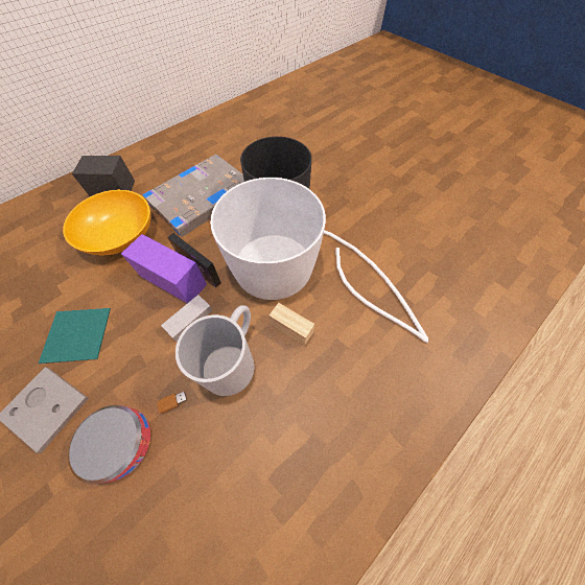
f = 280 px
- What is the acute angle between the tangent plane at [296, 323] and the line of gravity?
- 89 deg
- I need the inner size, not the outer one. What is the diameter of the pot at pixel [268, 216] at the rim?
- 156 millimetres
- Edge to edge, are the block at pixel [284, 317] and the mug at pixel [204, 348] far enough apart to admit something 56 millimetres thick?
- no
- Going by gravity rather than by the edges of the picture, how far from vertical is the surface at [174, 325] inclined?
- 90 deg
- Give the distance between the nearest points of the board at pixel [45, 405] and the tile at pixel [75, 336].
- 8 millimetres
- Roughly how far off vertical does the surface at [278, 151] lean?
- 0 deg
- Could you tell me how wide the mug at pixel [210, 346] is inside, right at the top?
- 74 millimetres
